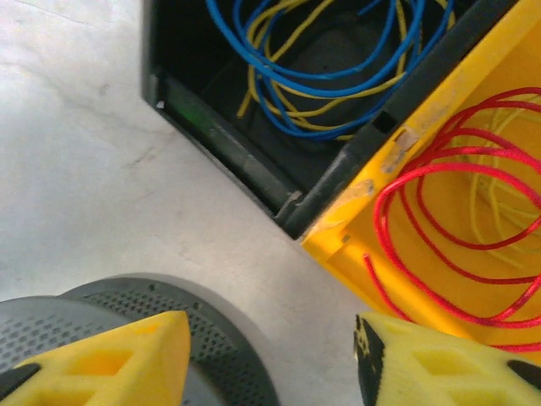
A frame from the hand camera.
Input: Give the depth of the black round spool at [211, 347] relative to the camera. No need to be exact.
Output: The depth is 19 centimeters.
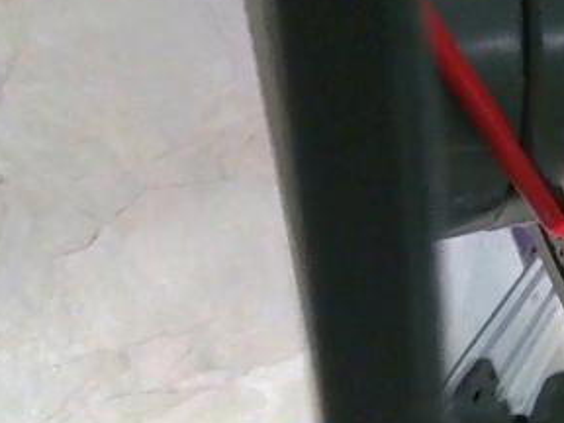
Input: Give the depth of the surface at [257, 153] relative to the camera. No need to be exact.
Output: The depth is 51 centimeters.
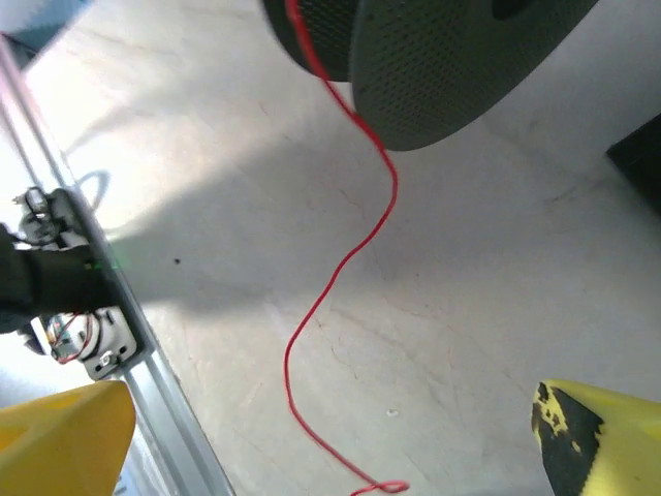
Input: Give the depth of the surface at [102, 464] relative to the camera. No need to be exact.
Output: The depth is 8 centimeters.
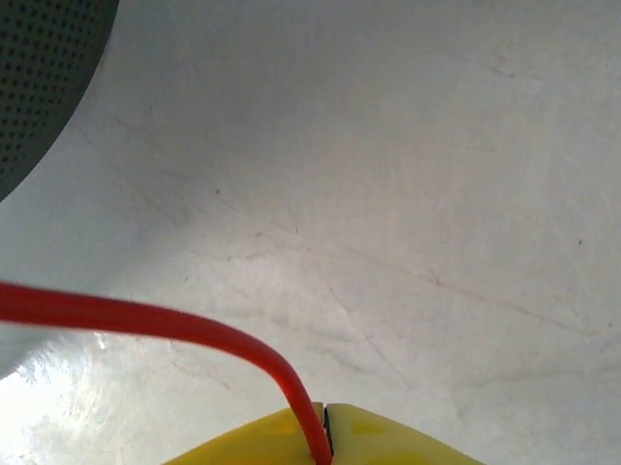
Input: Give the depth of the surface at [336, 418] relative to the camera. No need to be exact.
Output: The depth is 8 centimeters.
